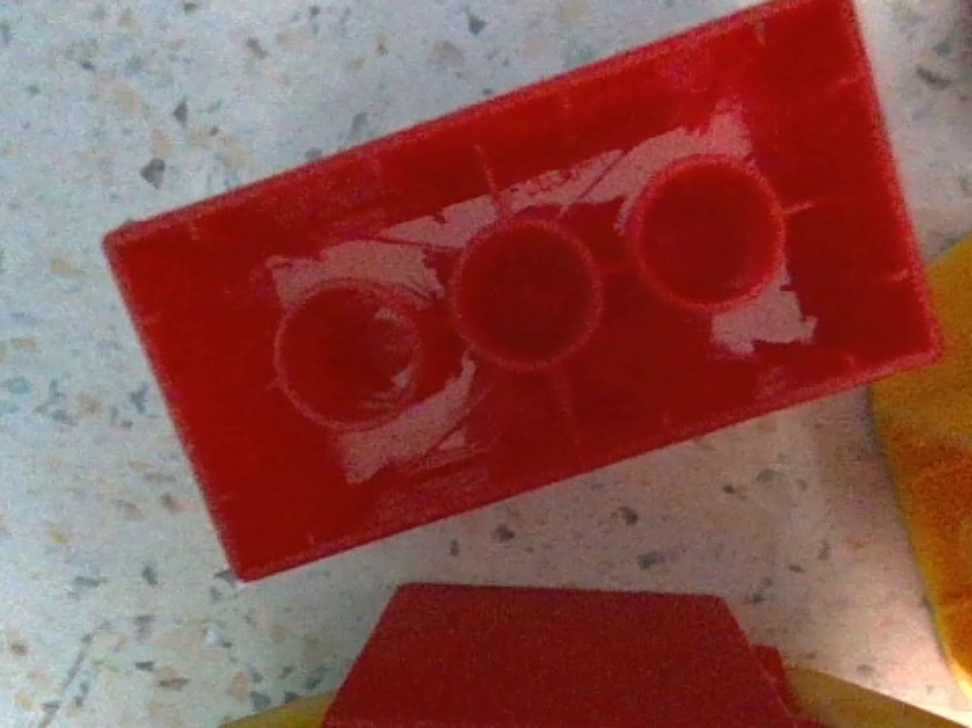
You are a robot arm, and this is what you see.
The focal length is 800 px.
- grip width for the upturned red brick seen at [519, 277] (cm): 3.1
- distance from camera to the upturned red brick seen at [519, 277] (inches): 2.7
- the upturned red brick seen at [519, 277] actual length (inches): 2.5
